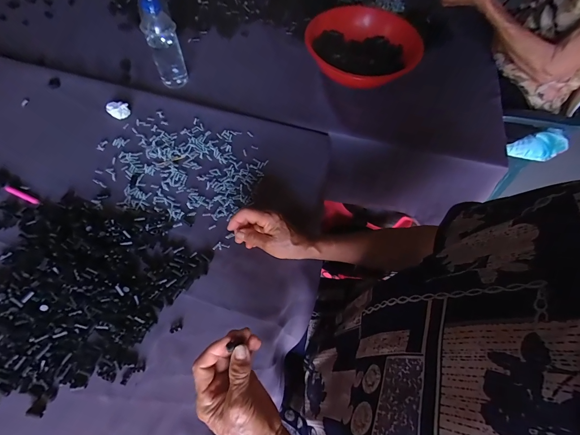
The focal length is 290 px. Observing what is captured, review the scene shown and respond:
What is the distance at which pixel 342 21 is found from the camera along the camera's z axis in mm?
660

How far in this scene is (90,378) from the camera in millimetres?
389

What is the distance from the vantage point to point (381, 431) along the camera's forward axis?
24.1 centimetres

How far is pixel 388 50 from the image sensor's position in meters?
0.71

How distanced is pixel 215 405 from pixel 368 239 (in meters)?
0.30

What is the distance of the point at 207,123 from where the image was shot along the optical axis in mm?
595

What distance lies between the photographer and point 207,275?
46.1cm

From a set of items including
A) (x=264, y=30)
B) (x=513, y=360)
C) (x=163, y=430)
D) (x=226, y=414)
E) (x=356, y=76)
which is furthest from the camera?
(x=264, y=30)

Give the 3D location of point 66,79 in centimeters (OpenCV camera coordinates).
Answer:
(-47.8, -29.6, 62.2)

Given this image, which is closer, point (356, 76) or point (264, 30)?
point (356, 76)

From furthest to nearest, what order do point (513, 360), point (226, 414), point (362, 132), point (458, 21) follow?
point (362, 132)
point (458, 21)
point (226, 414)
point (513, 360)

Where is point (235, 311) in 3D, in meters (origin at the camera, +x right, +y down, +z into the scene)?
(-0.083, 0.142, 0.441)

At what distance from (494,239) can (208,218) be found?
405mm

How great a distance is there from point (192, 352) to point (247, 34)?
757 millimetres

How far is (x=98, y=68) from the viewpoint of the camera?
688mm

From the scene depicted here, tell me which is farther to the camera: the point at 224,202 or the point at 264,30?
the point at 264,30

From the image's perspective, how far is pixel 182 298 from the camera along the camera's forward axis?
44.2cm

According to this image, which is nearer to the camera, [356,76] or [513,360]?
[513,360]

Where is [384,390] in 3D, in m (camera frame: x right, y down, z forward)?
(0.085, 0.156, 0.262)

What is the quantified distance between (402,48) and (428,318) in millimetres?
677

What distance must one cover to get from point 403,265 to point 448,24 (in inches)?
24.26

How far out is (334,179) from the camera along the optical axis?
71.7cm

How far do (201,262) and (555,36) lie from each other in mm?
830
